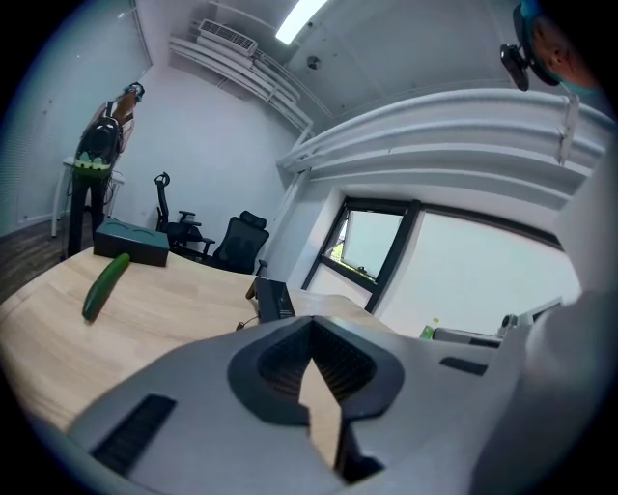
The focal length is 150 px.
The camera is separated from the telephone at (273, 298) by 16.1 inches.
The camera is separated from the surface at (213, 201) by 72.3 inches.
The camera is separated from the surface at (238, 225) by 62.7 inches.
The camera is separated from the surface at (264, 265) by 51.0 inches.
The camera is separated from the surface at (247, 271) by 59.7 inches.
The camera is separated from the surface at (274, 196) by 91.5 inches.
